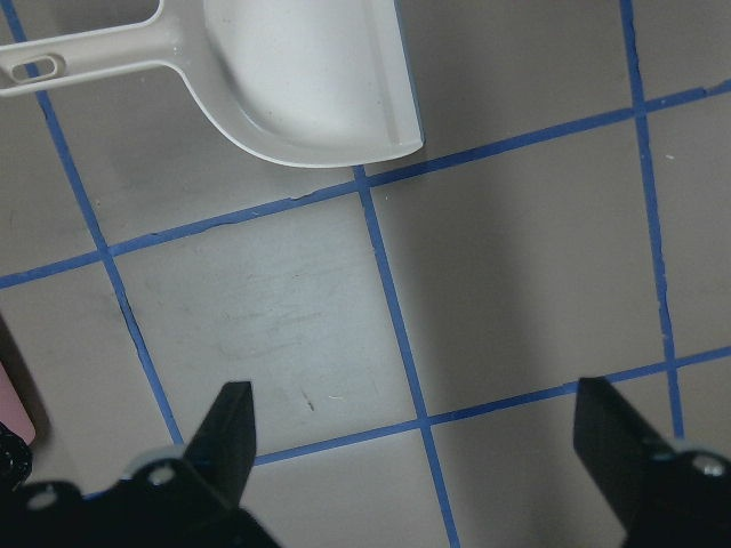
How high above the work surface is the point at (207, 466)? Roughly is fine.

37 centimetres

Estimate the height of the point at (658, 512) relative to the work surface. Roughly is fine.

38 centimetres

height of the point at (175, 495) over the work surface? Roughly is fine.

38 centimetres

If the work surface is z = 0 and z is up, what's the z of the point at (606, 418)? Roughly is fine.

35 centimetres

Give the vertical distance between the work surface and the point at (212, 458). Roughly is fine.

37 centimetres

